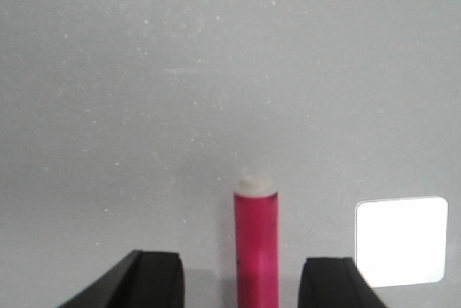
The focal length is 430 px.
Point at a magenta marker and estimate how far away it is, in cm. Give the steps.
Position in the image: (256, 200)
Edge pixels: (238, 297), (277, 296)
Apparent size = √((277 − 238)² + (297 − 296)²) = 39 px
Actual size ≈ 1.5 cm
Depth = focal length × actual size / apparent size = 430 × 1.5 / 39 = 16.5 cm
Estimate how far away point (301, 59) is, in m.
0.153
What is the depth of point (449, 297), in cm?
17.5
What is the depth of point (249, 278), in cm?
16.0
